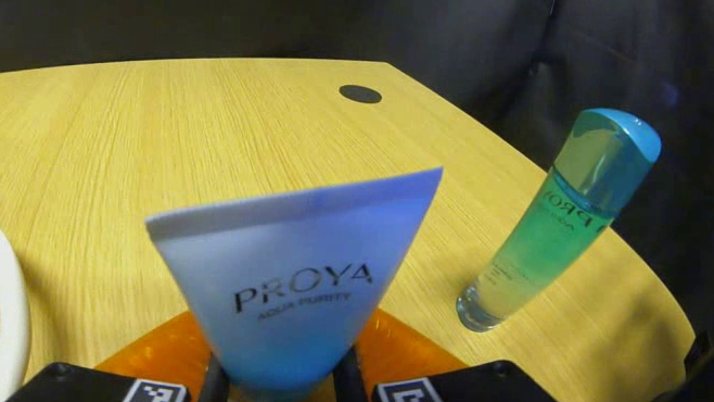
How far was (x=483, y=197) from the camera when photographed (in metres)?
0.285

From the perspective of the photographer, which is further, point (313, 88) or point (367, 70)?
point (367, 70)

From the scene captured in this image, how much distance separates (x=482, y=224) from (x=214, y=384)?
0.224 meters

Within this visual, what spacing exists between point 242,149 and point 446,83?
443mm

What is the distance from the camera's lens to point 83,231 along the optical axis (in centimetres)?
15.2

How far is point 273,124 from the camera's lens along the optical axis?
29.0 cm

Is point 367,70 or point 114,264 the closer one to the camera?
point 114,264

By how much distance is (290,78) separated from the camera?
0.373 metres

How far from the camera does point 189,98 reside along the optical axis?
0.951 ft

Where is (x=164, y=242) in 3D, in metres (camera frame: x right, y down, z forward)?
(-0.036, 0.010, 0.058)

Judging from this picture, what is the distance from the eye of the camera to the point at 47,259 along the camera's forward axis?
131 mm

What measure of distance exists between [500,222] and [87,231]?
29.1cm

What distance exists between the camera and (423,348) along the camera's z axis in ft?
0.349

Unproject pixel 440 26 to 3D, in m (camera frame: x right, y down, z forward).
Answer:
(0.144, -0.299, 0.466)

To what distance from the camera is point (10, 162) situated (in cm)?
15.8

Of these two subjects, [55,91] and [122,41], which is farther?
[122,41]

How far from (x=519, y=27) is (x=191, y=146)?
0.593m

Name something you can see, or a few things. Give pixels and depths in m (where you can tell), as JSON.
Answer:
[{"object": "blue cap", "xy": [615, 153]}, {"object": "wooden table", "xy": [162, 125], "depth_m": 0.246}, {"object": "blue squeeze tube", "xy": [292, 277]}]
